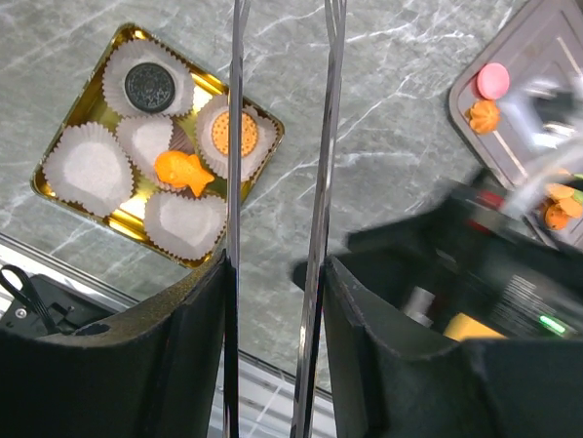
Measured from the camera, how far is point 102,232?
0.391 meters

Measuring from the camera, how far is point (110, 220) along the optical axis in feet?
1.223

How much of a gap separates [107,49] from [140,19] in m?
0.049

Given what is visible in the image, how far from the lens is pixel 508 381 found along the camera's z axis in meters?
0.032

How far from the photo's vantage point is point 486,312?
199 millimetres

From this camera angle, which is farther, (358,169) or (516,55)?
(516,55)

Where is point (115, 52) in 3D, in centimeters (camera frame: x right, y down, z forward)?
(-16.4, -15.5, 35.1)

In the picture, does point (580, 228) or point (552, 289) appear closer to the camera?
point (552, 289)

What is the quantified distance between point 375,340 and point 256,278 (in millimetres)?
383

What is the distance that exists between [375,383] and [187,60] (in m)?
0.364

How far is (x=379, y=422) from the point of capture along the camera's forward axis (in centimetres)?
6.3

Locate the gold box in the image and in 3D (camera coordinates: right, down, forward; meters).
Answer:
[129, 214], at (-0.163, -0.005, 0.383)

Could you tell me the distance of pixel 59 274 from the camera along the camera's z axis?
15.27 inches

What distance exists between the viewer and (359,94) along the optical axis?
43.9 centimetres

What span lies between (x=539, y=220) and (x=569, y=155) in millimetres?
432

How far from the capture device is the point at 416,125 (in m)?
0.465

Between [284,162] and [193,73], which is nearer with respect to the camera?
[193,73]

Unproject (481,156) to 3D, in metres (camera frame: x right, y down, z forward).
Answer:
(0.245, -0.081, 0.489)
